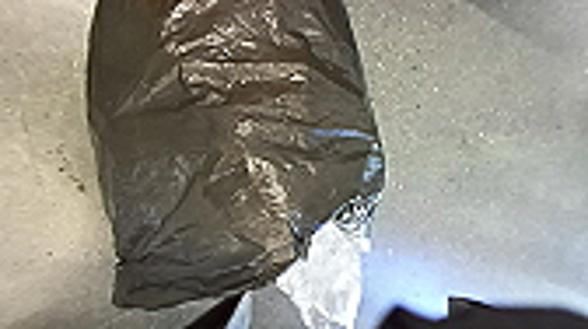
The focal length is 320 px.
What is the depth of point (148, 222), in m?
0.246
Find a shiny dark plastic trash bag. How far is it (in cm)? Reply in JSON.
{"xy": [232, 127], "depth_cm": 21.4}
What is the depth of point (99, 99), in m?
0.238
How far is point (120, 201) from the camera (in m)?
0.257
